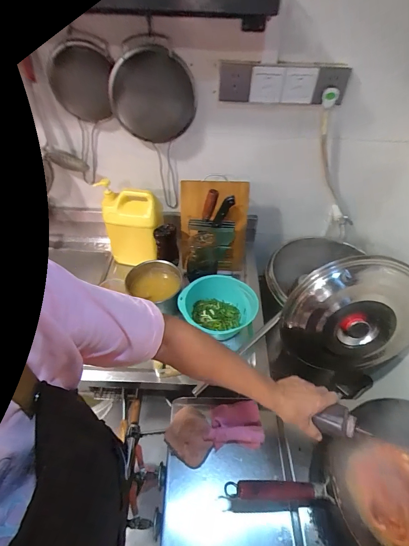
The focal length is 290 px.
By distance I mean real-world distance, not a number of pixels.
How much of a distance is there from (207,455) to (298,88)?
981 mm

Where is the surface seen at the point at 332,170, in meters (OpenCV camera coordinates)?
(0.438, -0.352, 1.009)

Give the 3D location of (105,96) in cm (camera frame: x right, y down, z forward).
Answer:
(-29.5, -52.5, 87.6)

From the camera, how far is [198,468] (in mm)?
726

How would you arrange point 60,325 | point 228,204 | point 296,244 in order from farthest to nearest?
1. point 296,244
2. point 228,204
3. point 60,325

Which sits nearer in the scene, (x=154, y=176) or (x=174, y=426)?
(x=174, y=426)

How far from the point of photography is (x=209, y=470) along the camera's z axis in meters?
0.724

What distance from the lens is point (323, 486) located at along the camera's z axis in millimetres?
565

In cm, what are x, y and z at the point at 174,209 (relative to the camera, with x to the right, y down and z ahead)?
(-12.2, -25.9, 119.7)

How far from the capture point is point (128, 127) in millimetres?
913

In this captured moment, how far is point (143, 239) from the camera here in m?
1.019

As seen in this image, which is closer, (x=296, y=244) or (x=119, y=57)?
(x=119, y=57)

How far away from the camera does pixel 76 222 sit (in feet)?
3.892

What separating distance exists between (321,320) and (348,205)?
46.9 cm

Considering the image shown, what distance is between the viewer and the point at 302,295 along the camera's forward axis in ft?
2.772

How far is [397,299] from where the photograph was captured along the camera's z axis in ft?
2.643

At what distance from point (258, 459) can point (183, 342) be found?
472 mm

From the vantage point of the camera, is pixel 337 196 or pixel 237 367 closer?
pixel 237 367

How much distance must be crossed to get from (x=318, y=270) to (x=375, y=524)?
1.838 ft

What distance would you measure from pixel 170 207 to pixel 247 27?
0.617m

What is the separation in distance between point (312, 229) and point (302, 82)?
53.5 centimetres

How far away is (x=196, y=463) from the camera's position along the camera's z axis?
2.388ft

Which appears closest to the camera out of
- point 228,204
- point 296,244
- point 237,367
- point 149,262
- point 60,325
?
point 60,325
